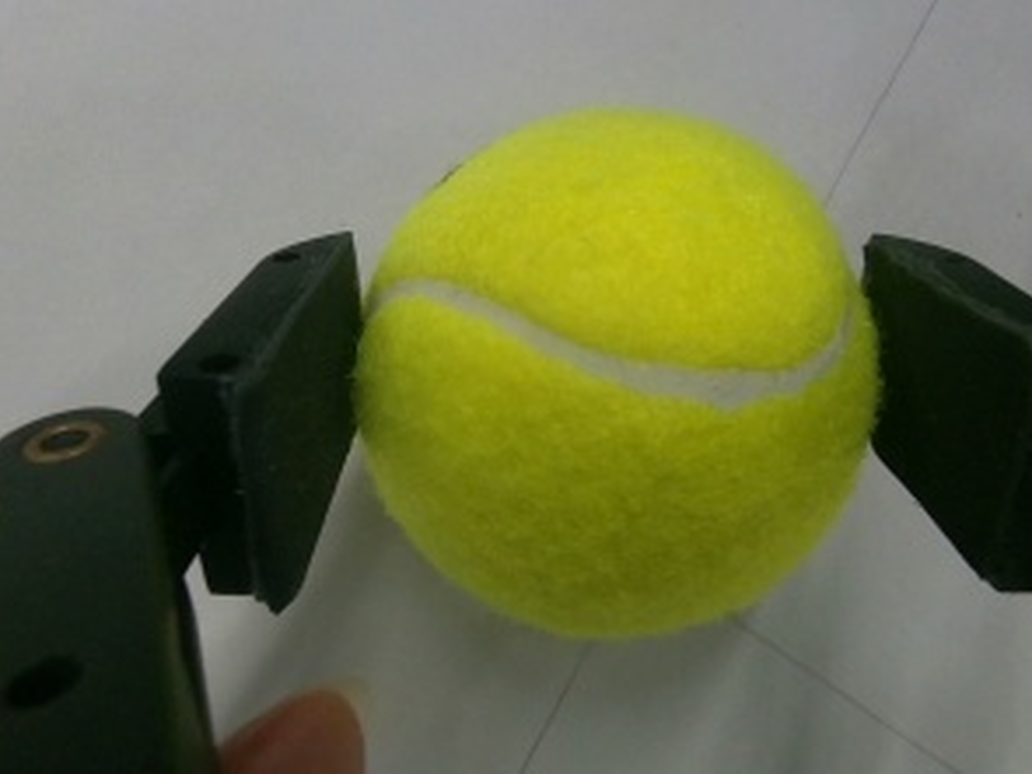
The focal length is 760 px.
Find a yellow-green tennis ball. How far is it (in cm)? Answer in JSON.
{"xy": [617, 376], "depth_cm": 6.5}
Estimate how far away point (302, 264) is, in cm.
9.0
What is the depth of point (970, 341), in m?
0.079
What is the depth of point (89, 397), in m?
0.118
